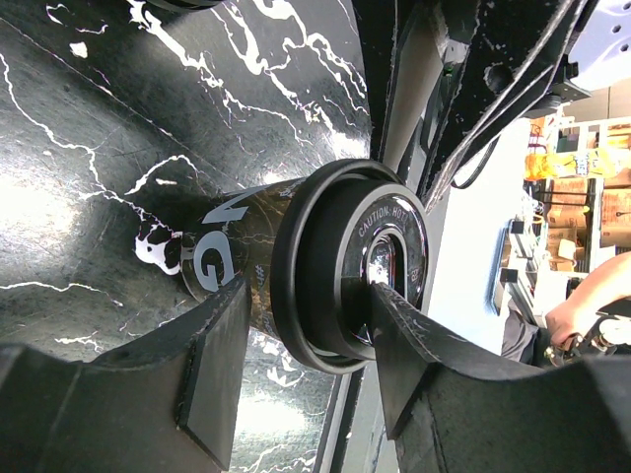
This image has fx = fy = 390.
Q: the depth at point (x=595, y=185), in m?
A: Around 3.179 m
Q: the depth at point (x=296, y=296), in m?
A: Around 0.132 m
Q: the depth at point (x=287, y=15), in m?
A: Around 0.256 m
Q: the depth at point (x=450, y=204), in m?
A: Around 0.510 m
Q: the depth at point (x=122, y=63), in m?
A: Around 0.173 m
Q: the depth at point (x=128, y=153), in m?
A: Around 0.177 m
